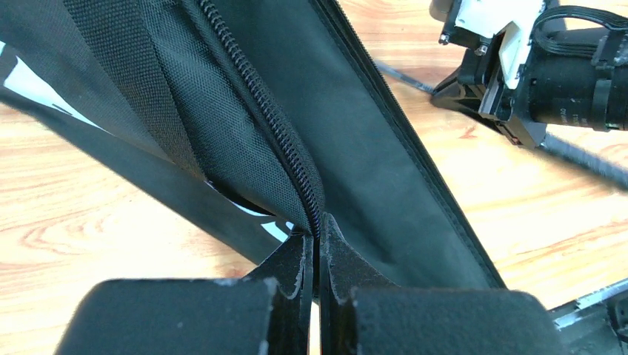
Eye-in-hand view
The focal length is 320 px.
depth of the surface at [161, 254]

roughly 0.223 metres

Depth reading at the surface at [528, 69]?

roughly 0.188 metres

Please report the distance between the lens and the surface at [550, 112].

roughly 0.193 metres

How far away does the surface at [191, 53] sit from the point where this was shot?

roughly 0.093 metres

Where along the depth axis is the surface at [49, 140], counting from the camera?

roughly 0.206 metres

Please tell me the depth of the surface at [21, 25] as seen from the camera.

roughly 0.173 metres

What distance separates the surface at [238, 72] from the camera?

roughly 0.092 metres

